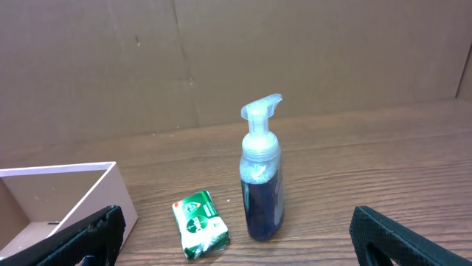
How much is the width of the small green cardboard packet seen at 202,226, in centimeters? 5.2 centimeters wide.
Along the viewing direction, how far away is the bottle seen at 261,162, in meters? 0.264 meters from the camera.
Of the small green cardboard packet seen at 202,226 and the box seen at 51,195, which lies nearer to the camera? Should be the small green cardboard packet.
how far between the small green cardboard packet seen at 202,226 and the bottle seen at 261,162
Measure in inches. It comes to 4.5 inches.
